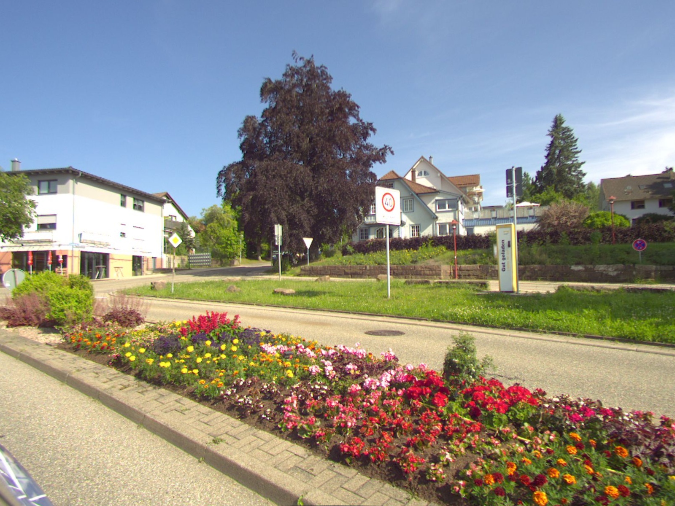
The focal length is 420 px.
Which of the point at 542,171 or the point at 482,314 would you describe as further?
the point at 542,171

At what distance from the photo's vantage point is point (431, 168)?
6137cm

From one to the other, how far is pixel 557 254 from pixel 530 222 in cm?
1907

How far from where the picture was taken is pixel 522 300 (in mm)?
10323

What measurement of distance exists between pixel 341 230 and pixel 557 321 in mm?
25384

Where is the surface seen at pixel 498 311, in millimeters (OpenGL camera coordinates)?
(3649, -1289, -9527)

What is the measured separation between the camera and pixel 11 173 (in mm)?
34499

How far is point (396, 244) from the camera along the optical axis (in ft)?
138

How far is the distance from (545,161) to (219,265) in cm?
6095

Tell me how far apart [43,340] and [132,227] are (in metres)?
38.5

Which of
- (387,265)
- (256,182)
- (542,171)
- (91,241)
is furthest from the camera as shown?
(542,171)

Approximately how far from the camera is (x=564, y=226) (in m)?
38.8

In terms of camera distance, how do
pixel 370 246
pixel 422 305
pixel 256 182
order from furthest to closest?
pixel 370 246 → pixel 256 182 → pixel 422 305

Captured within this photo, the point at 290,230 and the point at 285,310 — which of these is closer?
the point at 285,310

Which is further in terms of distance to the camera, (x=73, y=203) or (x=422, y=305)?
(x=73, y=203)

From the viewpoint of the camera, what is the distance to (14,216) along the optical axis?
27798 millimetres

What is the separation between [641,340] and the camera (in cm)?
703

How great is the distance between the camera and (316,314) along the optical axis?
38.2ft

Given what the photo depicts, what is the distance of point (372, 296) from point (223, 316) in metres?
4.43

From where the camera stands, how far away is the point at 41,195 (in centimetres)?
3499

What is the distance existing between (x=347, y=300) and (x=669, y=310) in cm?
777

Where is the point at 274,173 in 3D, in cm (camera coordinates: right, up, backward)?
(-460, 562, -3057)

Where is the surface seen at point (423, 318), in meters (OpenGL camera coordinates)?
(2.02, -1.51, -9.92)
